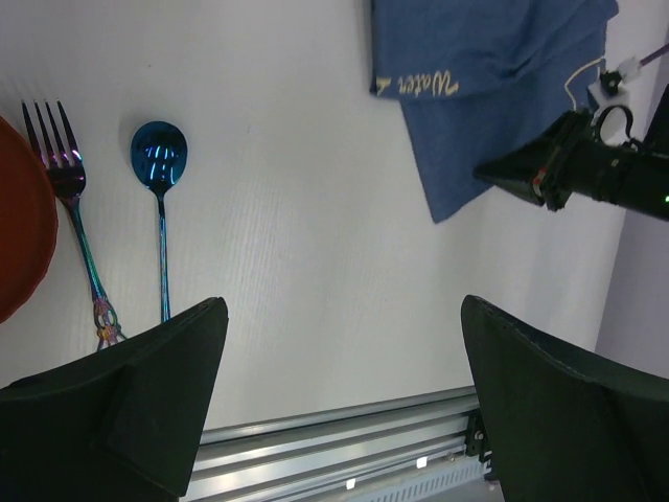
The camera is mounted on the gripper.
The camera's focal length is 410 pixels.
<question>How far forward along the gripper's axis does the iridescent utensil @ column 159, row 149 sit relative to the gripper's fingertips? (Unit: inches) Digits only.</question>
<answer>6.4</answer>
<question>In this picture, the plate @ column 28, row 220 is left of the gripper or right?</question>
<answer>left</answer>
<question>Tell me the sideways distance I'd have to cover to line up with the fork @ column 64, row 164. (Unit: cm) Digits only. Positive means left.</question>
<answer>19.1</answer>
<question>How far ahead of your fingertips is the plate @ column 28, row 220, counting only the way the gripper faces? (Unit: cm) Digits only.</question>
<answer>10.5</answer>
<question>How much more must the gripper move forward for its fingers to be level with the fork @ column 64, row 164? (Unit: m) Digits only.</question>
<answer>0.140</answer>
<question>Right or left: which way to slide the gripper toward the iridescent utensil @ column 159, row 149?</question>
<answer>left</answer>
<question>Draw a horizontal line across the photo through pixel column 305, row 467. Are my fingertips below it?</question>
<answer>no</answer>
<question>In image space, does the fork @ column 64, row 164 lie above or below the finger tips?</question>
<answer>above</answer>
